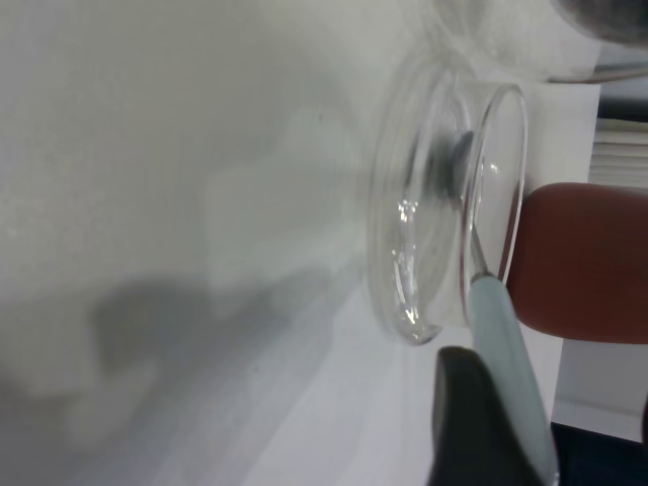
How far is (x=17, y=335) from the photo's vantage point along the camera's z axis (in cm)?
7.5

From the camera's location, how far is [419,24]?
178 mm

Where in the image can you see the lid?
(406,237)

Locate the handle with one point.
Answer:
[502, 348]

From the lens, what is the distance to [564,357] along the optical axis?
1.609m

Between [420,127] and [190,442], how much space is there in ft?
0.394

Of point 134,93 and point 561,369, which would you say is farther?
point 561,369

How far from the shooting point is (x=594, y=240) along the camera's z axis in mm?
333

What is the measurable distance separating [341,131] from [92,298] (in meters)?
0.077

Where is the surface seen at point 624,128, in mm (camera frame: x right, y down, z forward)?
(608, -254, 1300)

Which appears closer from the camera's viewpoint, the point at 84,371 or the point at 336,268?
the point at 84,371

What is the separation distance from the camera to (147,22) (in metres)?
0.085

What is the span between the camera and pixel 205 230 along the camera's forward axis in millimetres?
104

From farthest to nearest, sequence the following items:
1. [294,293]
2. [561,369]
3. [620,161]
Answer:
1. [561,369]
2. [620,161]
3. [294,293]

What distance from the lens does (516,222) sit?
35.7cm

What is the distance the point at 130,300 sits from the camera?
0.297ft

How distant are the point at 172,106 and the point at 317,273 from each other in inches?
2.42

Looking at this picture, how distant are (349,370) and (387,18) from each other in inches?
3.65

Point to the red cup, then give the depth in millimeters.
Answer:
(582, 258), 335 millimeters

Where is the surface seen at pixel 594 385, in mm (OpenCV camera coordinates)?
(669, 343, 1587)
